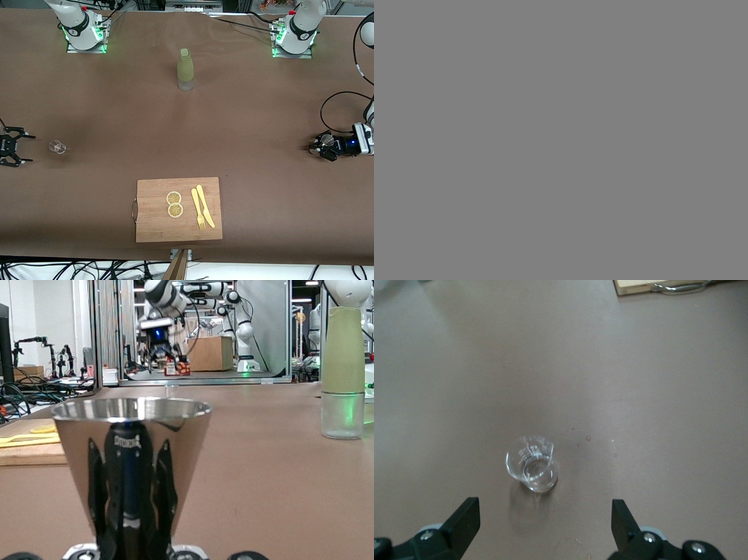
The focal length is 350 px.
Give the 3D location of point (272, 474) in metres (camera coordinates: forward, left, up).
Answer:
(0.474, -0.110, -0.071)

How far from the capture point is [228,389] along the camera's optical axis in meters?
1.65

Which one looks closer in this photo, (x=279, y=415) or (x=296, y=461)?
(x=296, y=461)

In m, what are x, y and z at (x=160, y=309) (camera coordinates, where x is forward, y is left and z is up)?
(1.296, 0.100, 0.415)

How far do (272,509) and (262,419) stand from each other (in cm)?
50.4

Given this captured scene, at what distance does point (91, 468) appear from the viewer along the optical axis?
0.09 m

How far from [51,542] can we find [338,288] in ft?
3.40

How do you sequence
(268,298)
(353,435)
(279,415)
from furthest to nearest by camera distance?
(268,298)
(279,415)
(353,435)

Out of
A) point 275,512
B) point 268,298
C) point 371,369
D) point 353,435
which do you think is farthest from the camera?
point 268,298

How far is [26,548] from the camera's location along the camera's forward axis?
0.29 metres

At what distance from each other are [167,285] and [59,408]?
1.25 meters

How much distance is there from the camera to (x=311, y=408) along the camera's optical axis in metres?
1.01

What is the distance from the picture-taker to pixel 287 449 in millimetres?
594

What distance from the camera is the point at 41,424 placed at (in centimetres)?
76.3

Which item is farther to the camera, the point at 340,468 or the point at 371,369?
the point at 371,369

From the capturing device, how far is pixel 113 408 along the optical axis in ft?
0.38

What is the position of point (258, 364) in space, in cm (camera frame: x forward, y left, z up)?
(313.7, -62.0, 49.7)

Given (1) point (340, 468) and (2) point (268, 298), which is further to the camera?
(2) point (268, 298)

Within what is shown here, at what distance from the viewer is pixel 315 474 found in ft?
1.55

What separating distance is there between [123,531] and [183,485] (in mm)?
20

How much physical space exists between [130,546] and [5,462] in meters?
0.50

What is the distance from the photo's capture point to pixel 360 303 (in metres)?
1.03

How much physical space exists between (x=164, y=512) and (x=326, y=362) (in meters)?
0.63
